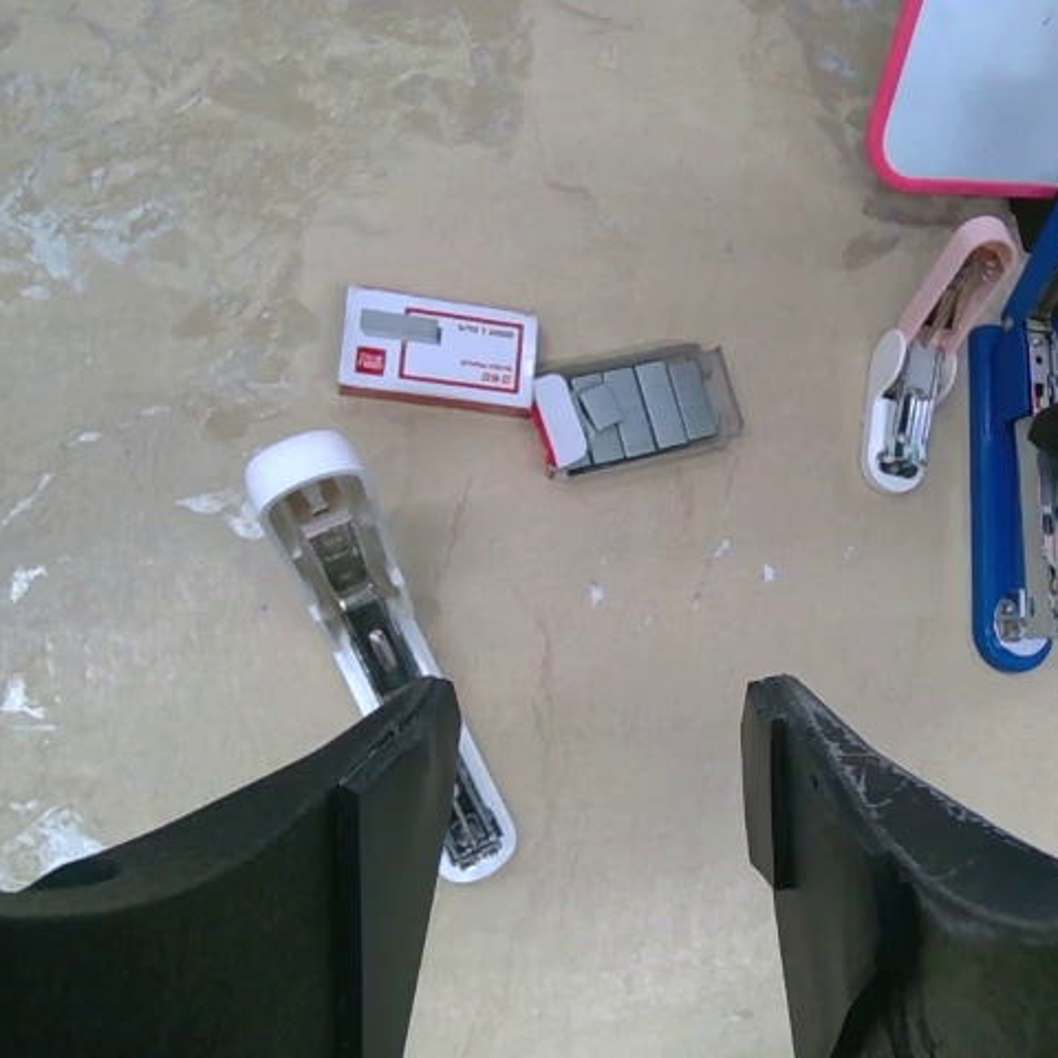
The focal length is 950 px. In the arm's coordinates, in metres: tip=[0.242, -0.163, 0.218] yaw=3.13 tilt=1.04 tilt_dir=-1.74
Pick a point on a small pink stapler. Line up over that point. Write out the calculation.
Small pink stapler: at (918, 351)
Spot straight below the gripper: (480, 710)
Offset right in the image ~ 0.169 m
Offset up in the image ~ 0.147 m
Image right, in the arm's axes = (cos(yaw), sin(yaw)) = (cos(3.13), sin(3.13)) = (-1.000, 0.012)
Image up, in the arm's axes = (-sin(yaw), cos(yaw)) = (-0.012, -1.000)
Move = offset right * image right + offset up * image up = 0.169 * (-1.000, 0.012) + 0.147 * (-0.012, -1.000) = (-0.171, -0.145) m
Target = tip + move = (0.242, -0.163) + (-0.171, -0.145) = (0.071, -0.308) m
Distance to move = sqrt((-0.171)**2 + (-0.145)**2) = 0.224 m
Already lined up (within 0.02 m)? 0.224 >= 0.02, so no
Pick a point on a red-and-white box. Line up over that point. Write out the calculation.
Red-and-white box: at (437, 351)
Spot straight below the gripper: (480, 710)
Offset right in the image ~ -0.023 m
Offset up in the image ~ 0.126 m
Image right, in the arm's axes = (cos(yaw), sin(yaw)) = (cos(3.13), sin(3.13)) = (-1.000, 0.012)
Image up, in the arm's axes = (-sin(yaw), cos(yaw)) = (-0.012, -1.000)
Move = offset right * image right + offset up * image up = -0.023 * (-1.000, 0.012) + 0.126 * (-0.012, -1.000) = (0.021, -0.126) m
Target = tip + move = (0.242, -0.163) + (0.021, -0.126) = (0.263, -0.289) m
Distance to move = sqrt(0.021**2 + (-0.126)**2) = 0.128 m
Already lined up (within 0.02 m)? 0.128 >= 0.02, so no
